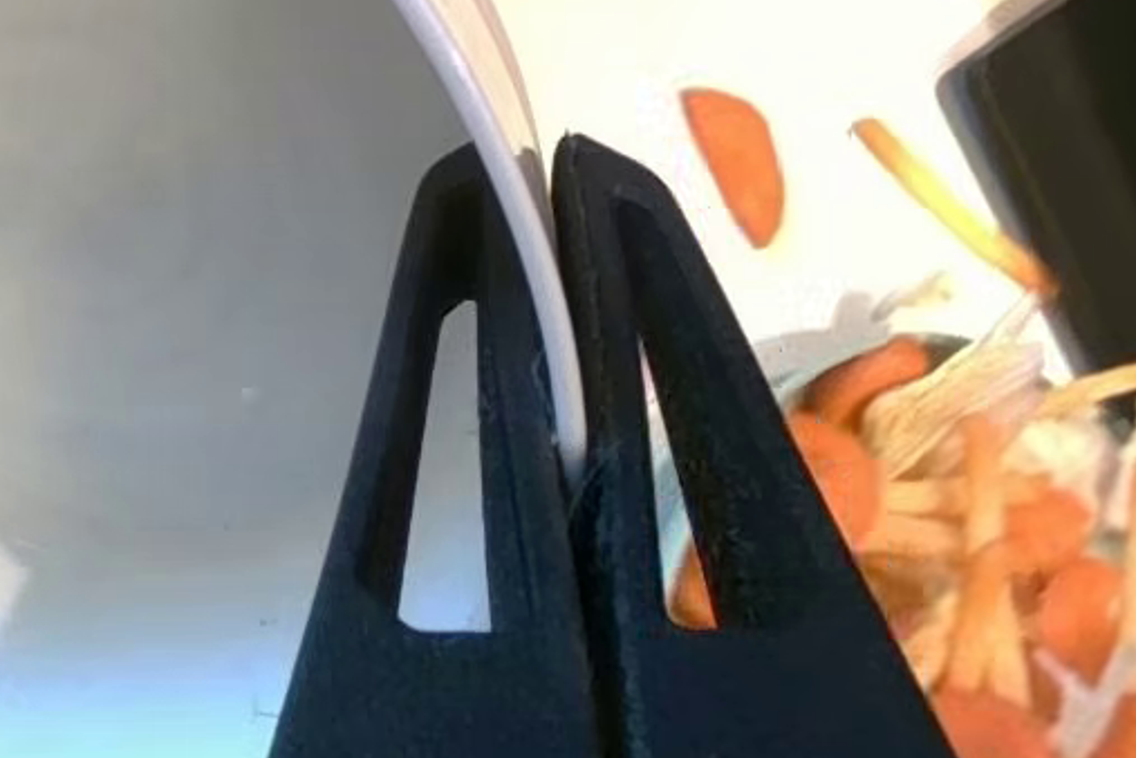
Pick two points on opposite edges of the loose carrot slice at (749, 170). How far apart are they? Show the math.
Physical size ≈ 4.1 cm
Opposite edges: (709, 88), (779, 229)
Apparent size = √((779 - 709)² + (229 - 88)²) = 157 px
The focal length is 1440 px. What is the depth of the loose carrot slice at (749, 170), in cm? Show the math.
Depth = focal length · physical size / apparent size = 1440 · 4.1 / 157 = 37.6 cm
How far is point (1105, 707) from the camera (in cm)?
34.2
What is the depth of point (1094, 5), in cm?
43.3
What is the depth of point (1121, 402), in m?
0.40
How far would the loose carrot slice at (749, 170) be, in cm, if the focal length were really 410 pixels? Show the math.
Depth = focal length · physical size / apparent size = 410 · 4.1 / 157 = 10.7 cm
